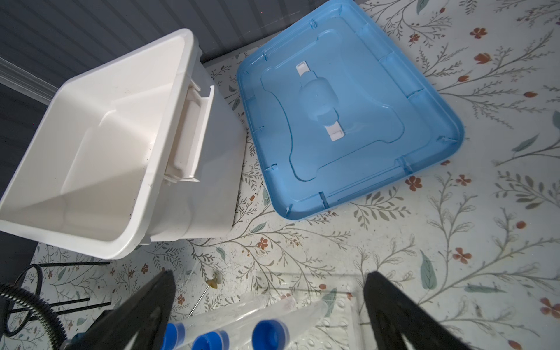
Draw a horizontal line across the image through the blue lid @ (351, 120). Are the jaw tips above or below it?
below
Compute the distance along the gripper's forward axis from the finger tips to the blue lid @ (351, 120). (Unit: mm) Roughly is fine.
224
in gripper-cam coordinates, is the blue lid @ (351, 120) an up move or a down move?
up
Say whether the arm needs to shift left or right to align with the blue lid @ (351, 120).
right
